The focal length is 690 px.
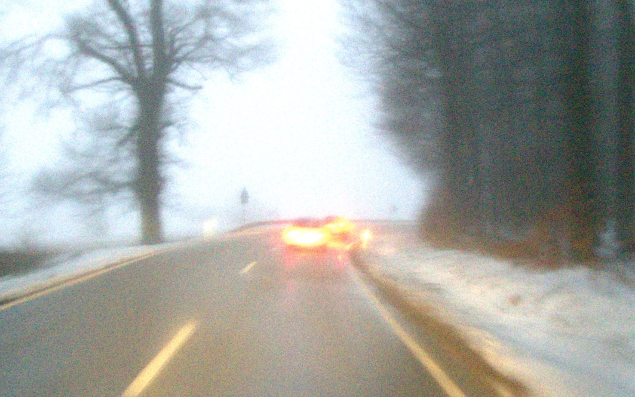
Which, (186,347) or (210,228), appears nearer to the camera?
(186,347)

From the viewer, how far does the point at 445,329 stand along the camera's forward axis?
32.0 ft

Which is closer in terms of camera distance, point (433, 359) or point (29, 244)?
point (433, 359)

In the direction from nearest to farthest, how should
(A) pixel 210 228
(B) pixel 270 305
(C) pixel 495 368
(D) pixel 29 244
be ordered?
(C) pixel 495 368
(B) pixel 270 305
(D) pixel 29 244
(A) pixel 210 228

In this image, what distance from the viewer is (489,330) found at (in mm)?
10226

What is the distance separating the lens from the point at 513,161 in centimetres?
2079

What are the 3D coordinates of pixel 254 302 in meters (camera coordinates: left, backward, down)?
(1.12, -12.35, 1.77)

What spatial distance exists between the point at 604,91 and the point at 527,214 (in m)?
3.83

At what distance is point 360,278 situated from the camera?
59.4 feet

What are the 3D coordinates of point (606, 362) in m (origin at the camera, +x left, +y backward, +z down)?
(-3.74, -9.07, 2.03)

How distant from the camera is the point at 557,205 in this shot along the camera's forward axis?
741 inches

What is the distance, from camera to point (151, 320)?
32.0ft

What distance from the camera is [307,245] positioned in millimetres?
29553

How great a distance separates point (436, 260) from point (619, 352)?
1475cm

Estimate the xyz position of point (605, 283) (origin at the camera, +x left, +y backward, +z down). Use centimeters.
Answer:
(-576, -1406, 162)

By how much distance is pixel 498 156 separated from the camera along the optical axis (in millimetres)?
20863

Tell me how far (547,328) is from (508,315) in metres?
1.44

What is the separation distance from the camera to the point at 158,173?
37.1 metres

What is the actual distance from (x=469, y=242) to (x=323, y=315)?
16.9m

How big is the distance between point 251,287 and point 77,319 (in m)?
5.43

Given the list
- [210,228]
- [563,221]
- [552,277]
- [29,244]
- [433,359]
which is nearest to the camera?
[433,359]

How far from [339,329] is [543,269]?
10.5 meters

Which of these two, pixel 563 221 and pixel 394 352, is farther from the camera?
pixel 563 221
